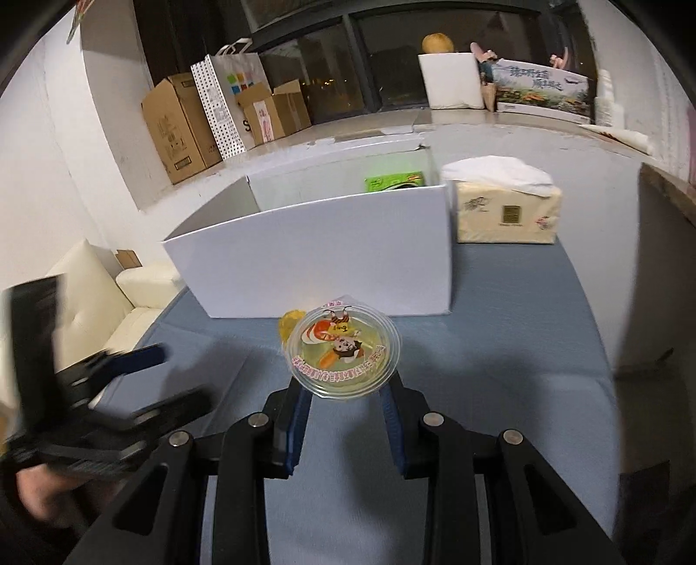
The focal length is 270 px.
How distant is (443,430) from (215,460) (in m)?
0.068

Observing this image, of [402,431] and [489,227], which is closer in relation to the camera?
[402,431]

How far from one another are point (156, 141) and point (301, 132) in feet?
1.856

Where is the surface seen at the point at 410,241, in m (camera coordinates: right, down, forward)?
(0.049, -0.043, 0.187)

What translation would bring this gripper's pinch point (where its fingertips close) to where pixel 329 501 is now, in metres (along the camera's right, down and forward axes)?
(-0.010, 0.094, 0.009)

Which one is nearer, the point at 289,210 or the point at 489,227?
the point at 289,210

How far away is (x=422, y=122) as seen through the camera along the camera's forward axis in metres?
0.385

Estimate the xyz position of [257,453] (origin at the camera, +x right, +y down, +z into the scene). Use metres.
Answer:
(-0.025, 0.044, 0.065)

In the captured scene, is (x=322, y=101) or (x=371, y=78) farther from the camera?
(x=322, y=101)

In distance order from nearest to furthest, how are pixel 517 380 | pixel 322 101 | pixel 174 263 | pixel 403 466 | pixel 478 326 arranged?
pixel 403 466, pixel 517 380, pixel 478 326, pixel 174 263, pixel 322 101

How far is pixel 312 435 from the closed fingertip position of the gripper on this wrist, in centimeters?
8.3

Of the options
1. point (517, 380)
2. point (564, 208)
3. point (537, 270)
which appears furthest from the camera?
point (564, 208)

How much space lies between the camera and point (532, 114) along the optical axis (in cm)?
43.3

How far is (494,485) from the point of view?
0.170 ft

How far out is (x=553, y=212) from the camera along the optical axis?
0.747 ft

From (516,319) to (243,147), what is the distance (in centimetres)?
88.6

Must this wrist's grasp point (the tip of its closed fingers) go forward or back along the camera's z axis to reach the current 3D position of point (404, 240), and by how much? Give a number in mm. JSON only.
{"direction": "forward", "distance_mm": 58}

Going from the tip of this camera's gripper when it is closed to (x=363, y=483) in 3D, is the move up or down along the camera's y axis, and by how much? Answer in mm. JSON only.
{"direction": "down", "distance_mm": 82}

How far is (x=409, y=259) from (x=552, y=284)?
0.171 m

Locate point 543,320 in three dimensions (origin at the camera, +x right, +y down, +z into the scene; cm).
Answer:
(18.2, 1.8, 19.3)

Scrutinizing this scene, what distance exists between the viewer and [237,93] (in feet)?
2.151

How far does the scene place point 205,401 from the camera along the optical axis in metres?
0.140

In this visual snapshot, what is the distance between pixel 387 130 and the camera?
0.380 m

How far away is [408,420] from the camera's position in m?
0.077

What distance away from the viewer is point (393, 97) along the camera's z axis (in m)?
0.745

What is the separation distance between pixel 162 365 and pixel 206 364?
7.9cm

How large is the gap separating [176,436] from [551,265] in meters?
0.349
